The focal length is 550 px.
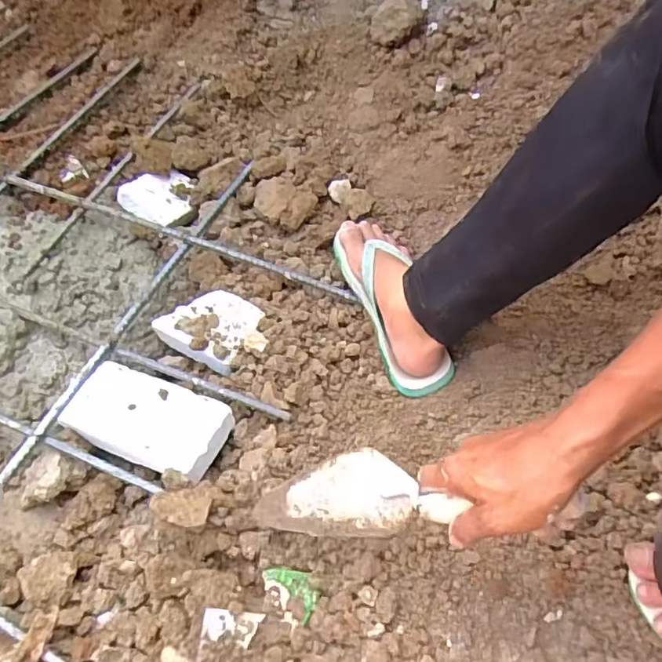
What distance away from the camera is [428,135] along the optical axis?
84.8 centimetres

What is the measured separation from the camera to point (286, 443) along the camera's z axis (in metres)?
0.658

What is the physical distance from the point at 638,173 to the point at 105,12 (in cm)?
102.4

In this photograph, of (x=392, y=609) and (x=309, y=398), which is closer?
(x=392, y=609)

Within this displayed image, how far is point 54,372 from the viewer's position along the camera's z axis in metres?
0.695

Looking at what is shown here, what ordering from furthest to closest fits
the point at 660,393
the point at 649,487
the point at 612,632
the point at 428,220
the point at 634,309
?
the point at 428,220
the point at 634,309
the point at 649,487
the point at 612,632
the point at 660,393

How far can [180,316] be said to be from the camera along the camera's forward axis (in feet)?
2.412

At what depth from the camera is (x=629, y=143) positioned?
432 millimetres

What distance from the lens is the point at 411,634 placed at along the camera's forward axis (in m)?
0.499

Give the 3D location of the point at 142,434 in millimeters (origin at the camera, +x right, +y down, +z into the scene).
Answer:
(-215, 118, 631)

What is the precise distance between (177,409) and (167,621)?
0.222m

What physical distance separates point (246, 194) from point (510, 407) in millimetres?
509

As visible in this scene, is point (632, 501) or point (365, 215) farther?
point (365, 215)

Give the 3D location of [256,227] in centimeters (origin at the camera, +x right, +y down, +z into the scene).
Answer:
(-11.3, -15.9, 84.5)

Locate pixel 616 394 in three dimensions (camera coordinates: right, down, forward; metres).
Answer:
(0.170, 0.038, 0.329)

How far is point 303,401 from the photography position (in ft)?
2.248

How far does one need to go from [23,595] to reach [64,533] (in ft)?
0.237

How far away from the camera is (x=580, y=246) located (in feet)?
1.711

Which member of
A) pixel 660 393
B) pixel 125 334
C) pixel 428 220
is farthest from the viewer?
pixel 428 220

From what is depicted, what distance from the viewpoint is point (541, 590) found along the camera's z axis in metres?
0.499

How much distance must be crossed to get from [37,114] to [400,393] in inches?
30.29

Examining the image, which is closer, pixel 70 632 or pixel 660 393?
pixel 660 393

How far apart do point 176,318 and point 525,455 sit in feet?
1.662
